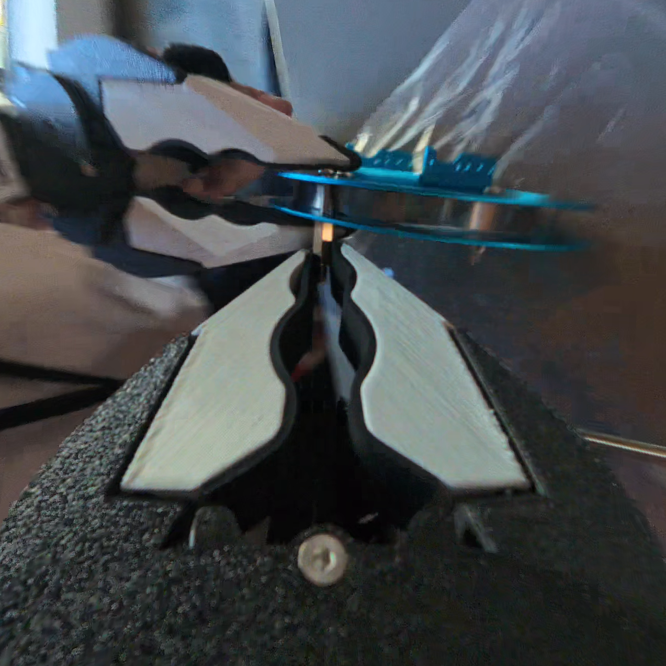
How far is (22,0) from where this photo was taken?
5.265 ft

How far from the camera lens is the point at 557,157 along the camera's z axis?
0.625ft

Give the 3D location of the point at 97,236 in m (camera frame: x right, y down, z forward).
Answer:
(-0.105, -0.044, 0.183)

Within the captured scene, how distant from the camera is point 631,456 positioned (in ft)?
0.581

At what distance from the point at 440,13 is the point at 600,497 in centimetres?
25.7

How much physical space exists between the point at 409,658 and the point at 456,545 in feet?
0.053

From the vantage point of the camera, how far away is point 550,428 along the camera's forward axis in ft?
0.245

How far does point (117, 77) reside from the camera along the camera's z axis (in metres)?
0.142

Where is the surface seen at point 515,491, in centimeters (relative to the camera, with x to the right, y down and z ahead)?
(2.7, 2.3, 6.6)

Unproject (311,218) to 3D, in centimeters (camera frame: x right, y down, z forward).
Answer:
(-0.7, -3.7, 13.1)

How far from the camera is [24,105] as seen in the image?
0.547ft

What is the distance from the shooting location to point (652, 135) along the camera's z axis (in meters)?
0.171

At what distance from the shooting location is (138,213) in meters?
0.169

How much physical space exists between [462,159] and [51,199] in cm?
18.0

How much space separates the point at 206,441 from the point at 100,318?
34.5cm

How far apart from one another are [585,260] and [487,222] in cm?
4.7

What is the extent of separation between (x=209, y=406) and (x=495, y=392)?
0.053m

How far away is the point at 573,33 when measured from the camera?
0.610 ft
